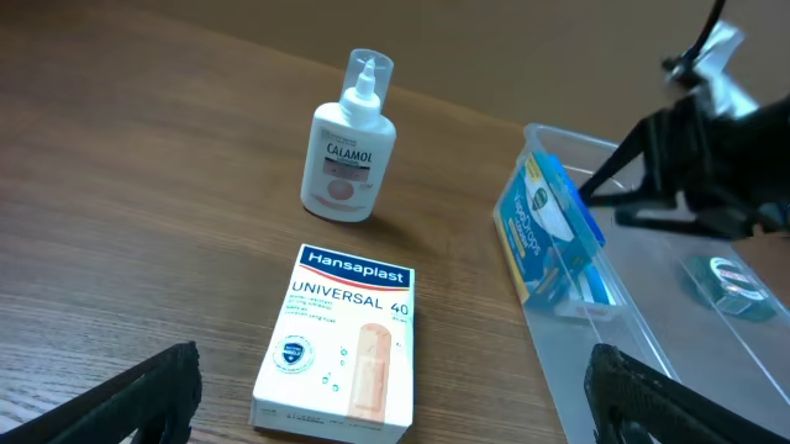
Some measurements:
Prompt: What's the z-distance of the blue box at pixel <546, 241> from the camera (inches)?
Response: Maybe 12.5 in.

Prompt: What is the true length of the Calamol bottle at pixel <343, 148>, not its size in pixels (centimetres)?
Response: I'd say 13.9 cm.

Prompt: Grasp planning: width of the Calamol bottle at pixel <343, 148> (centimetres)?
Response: Somewhere near 6.2 cm.

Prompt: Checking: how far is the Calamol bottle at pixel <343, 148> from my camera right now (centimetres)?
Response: It's roughly 29.5 cm from the lens.

